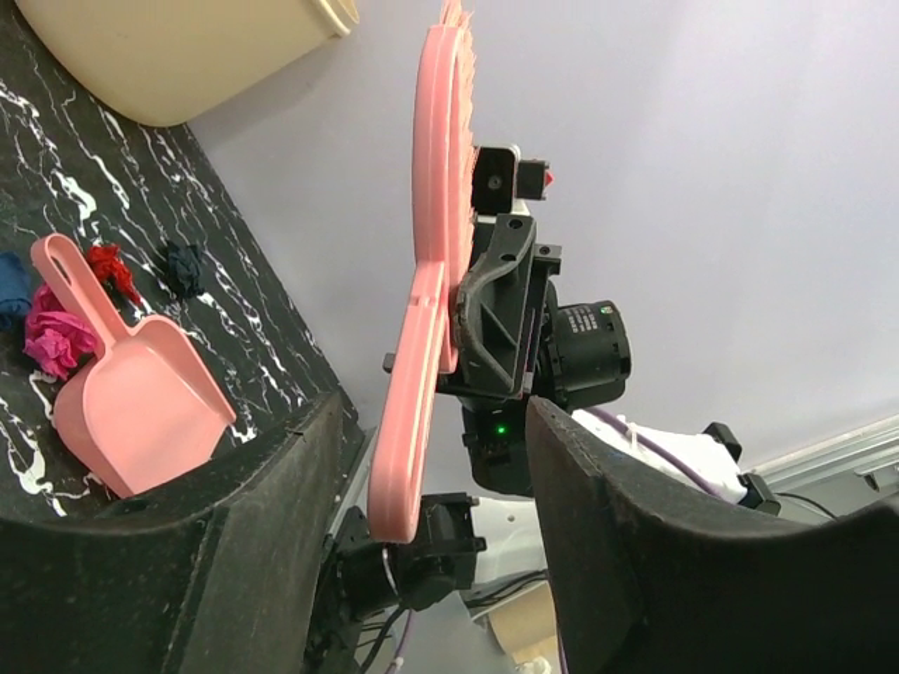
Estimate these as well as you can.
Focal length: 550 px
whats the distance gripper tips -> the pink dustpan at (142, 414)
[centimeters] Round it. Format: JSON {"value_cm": 34}
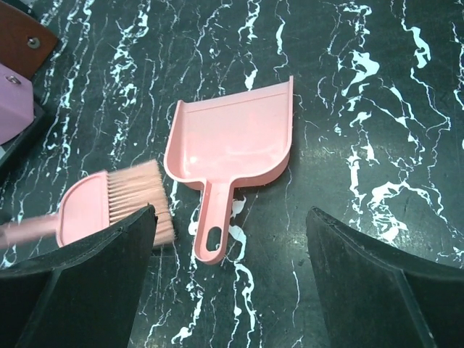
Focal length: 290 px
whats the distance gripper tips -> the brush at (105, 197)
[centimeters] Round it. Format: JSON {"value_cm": 22}
